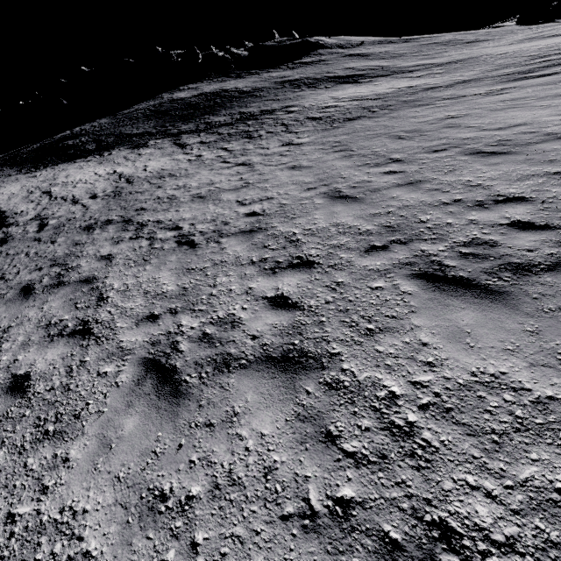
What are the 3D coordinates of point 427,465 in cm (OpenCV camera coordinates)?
(118, 149, 225)

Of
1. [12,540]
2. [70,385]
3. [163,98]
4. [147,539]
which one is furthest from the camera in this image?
[163,98]

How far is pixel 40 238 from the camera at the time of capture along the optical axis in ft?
35.5

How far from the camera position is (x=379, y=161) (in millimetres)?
9000

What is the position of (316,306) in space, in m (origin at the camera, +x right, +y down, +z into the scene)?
(0.53, 0.38, 4.09)

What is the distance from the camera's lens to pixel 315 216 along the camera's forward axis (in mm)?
6699

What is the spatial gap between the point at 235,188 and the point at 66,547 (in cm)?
969

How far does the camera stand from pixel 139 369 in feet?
12.7

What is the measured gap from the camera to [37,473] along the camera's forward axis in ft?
9.75

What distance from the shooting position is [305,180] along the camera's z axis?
30.2 ft

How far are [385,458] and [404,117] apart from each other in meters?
16.0

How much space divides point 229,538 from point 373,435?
4.66 feet

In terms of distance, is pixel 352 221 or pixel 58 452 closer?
pixel 58 452

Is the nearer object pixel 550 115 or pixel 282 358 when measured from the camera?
pixel 282 358

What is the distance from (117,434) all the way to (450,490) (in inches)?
129

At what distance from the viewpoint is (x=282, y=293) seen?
4.54 metres

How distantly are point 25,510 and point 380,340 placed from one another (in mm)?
3987

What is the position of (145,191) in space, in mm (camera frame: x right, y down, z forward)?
(-6492, -4265, 13445)

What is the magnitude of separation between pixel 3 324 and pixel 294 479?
6.89m

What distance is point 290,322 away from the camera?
13.0ft

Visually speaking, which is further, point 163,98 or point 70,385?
point 163,98

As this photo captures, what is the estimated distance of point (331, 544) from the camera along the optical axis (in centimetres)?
200

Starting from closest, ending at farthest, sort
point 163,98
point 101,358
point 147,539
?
point 147,539 → point 101,358 → point 163,98
